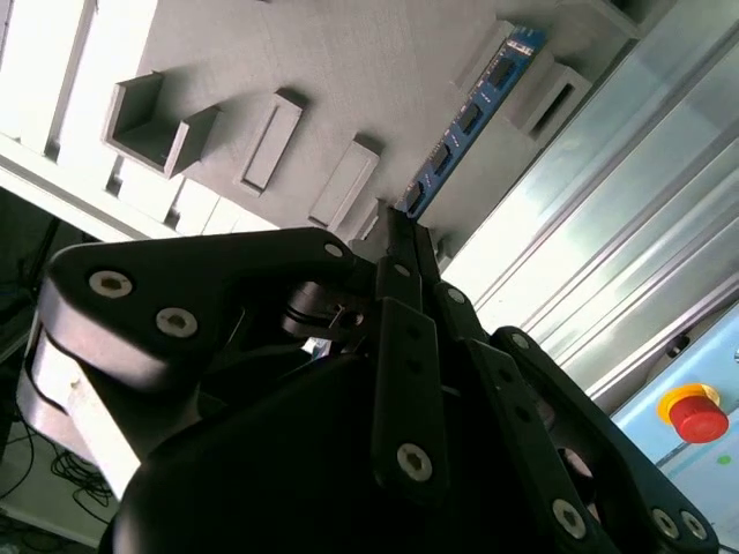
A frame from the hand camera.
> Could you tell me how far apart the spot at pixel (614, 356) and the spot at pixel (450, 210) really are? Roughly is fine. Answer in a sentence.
As the crow flies, the spot at pixel (614, 356) to the spot at pixel (450, 210) is 0.16 m.
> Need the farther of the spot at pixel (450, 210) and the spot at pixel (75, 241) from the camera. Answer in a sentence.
For the spot at pixel (450, 210) versus the spot at pixel (75, 241), the deeper object is the spot at pixel (75, 241).
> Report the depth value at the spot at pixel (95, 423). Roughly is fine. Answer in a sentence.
From the lens, the spot at pixel (95, 423) is about 0.07 m away.
